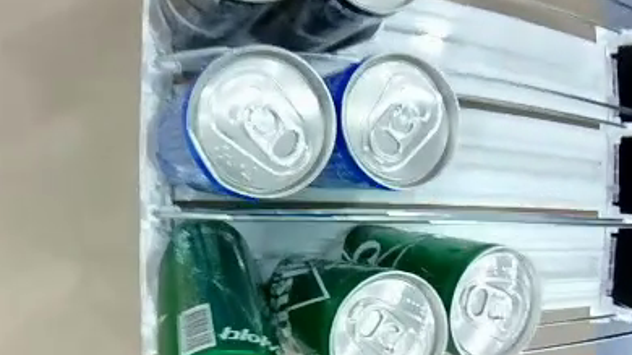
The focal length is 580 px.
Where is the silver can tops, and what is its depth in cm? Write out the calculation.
Position in the image: (260, 135)
Edge pixels: (260, 46), (260, 196)
Span in pixels = 196 − 46 = 150 px
Actual span ≈ 5.2 cm
Depth = focal length × actual span ÷ span in pixels = 580 × 5.2 ÷ 150 = 20.1 cm
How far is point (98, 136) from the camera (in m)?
0.318
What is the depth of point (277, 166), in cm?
19.6
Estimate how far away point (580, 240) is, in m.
0.402
